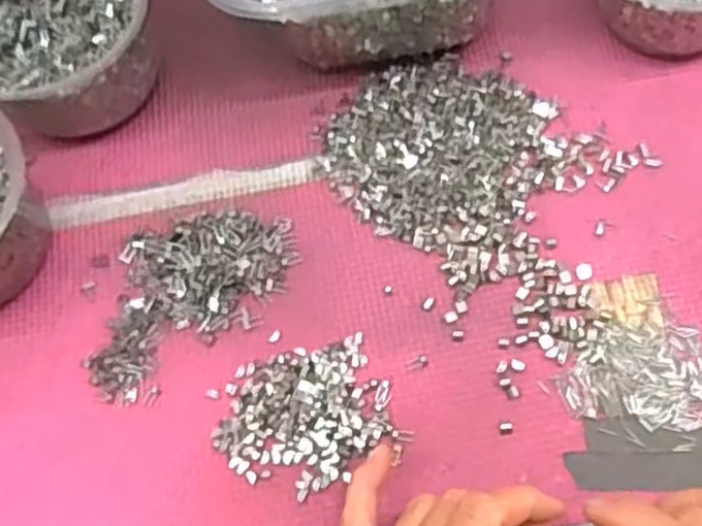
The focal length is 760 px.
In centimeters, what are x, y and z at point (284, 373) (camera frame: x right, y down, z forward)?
(-3.1, 5.5, 38.2)

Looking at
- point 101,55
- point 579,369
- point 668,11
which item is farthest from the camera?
point 101,55

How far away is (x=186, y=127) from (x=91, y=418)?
0.176 metres

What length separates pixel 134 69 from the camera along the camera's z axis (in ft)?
1.481

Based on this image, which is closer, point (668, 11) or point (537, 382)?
point (537, 382)

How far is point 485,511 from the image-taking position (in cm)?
26.8

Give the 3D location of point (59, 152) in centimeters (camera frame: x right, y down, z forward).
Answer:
(-15.8, -5.9, 47.8)

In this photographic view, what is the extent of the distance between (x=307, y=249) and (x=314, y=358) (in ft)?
0.208

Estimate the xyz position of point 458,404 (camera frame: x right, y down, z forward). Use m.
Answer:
(0.053, 0.069, 0.361)

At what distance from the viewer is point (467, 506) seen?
0.888 ft

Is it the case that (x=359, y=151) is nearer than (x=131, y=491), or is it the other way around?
(x=131, y=491)

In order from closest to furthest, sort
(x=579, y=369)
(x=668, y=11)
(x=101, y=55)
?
(x=579, y=369)
(x=668, y=11)
(x=101, y=55)

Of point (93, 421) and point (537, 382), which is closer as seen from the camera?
point (537, 382)

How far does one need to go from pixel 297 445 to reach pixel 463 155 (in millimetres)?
177

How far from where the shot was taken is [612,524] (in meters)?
0.270

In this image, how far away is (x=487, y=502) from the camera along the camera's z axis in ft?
0.887

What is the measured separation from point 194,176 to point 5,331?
0.124 meters

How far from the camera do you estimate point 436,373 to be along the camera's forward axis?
1.215 feet

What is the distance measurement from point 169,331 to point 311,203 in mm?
99

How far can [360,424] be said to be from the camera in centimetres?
36.4

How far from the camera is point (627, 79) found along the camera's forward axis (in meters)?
0.428

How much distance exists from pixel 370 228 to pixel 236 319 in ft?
0.272

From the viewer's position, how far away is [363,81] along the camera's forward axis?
1.500ft
